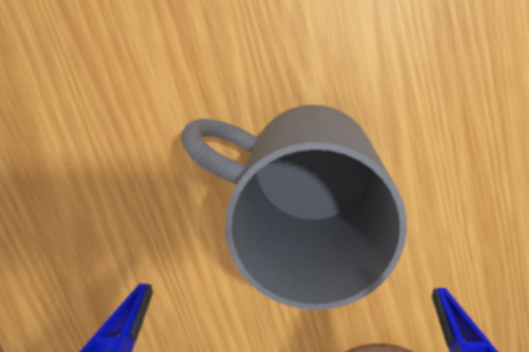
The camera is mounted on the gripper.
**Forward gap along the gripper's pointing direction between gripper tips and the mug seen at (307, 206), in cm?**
13.4 cm

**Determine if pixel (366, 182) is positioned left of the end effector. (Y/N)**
N

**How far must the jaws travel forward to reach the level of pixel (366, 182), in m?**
0.138 m

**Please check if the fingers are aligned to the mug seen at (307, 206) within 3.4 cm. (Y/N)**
N

